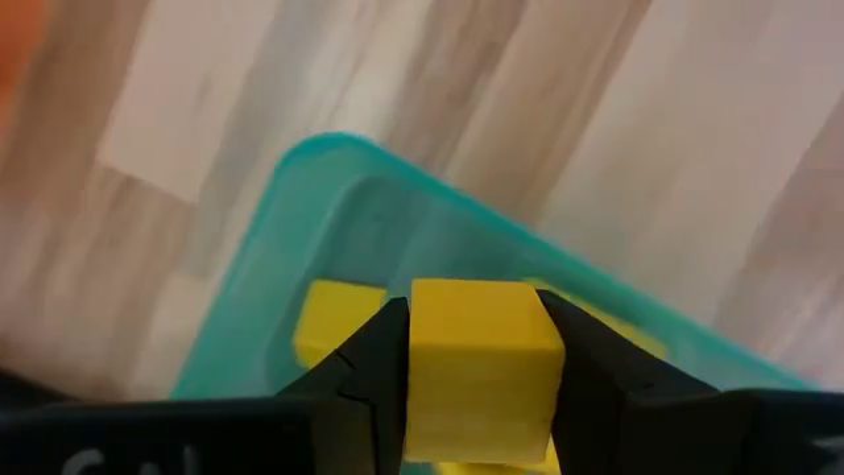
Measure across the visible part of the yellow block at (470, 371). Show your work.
Real span ≈ 2.9 cm
Endpoints: (409, 369), (561, 375)
Span in the image = sqrt((561 - 409)^2 + (375 - 369)^2) = 152 px
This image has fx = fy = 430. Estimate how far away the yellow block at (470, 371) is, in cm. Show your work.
Depth = focal length * real span / span in the image = 430 * 2.9 / 152 = 8.2 cm
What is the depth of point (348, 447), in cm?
5.3
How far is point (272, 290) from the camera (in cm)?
18.3
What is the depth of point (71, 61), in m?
0.167
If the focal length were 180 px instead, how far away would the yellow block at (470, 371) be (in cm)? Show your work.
Depth = focal length * real span / span in the image = 180 * 2.9 / 152 = 3.4 cm
